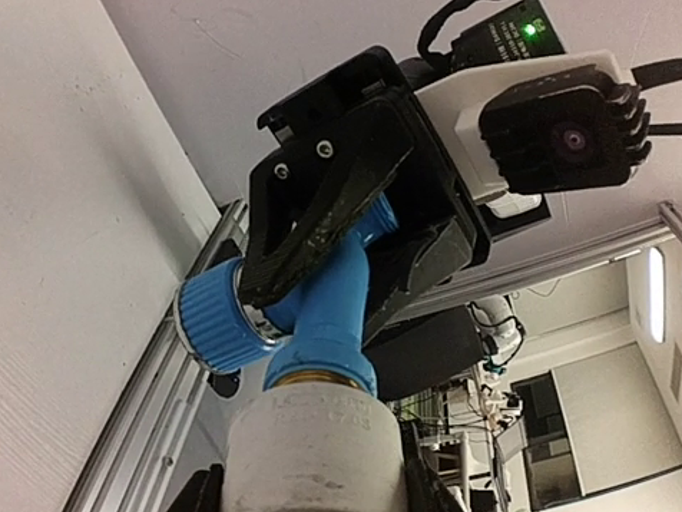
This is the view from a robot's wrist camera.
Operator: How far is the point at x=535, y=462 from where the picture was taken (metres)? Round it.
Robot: 5.02 m.
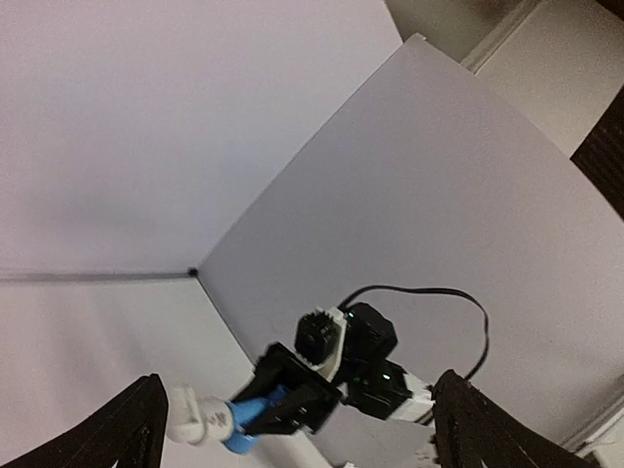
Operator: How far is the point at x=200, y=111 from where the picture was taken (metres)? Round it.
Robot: 0.59 m.
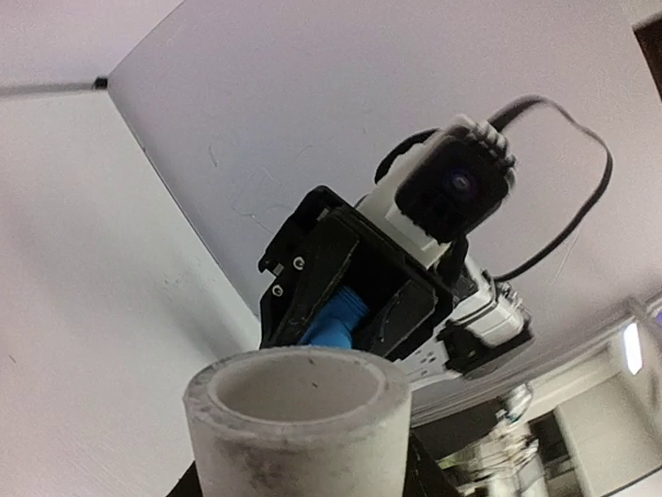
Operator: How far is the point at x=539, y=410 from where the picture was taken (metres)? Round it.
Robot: 4.97 m.
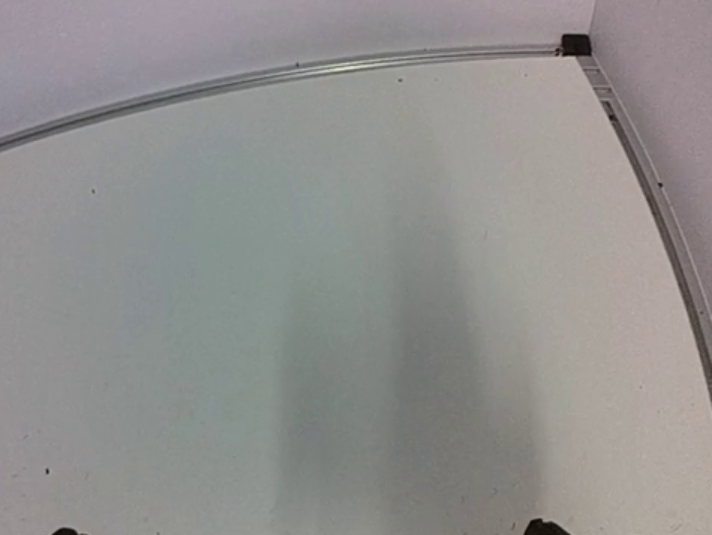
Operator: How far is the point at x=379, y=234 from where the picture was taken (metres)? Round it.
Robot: 0.37 m.
